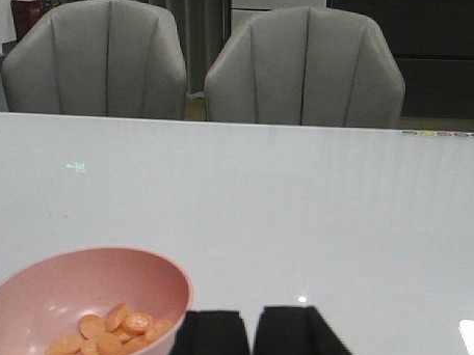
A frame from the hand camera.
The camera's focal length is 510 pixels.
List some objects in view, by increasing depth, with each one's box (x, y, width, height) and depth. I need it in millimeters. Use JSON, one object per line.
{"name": "orange carrot slice", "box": [143, 320, 31, 23], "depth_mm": 366}
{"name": "orange carrot slice", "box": [112, 327, 22, 17], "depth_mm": 369}
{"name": "orange carrot slice", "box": [122, 312, 31, 23], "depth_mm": 370}
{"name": "orange carrot slice", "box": [79, 313, 27, 25], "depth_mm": 377}
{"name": "orange carrot slice", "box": [105, 303, 24, 29], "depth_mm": 378}
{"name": "gray upholstered chair", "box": [205, 7, 199, 121], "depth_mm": 1271}

